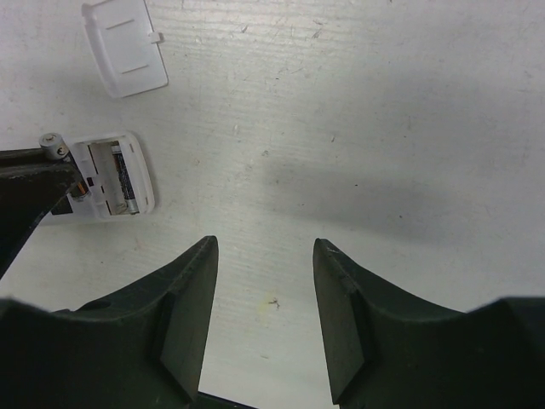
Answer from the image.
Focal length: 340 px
Swiping the small cylindrical battery at (x=129, y=196) away from the gripper: right or left, from the camera's view?
A. right
B. left
-> B. left
Does hugging the right side of the frame give more or less clearance from the small cylindrical battery at (x=129, y=196) than hugging the left side?
A. more
B. less
-> A. more
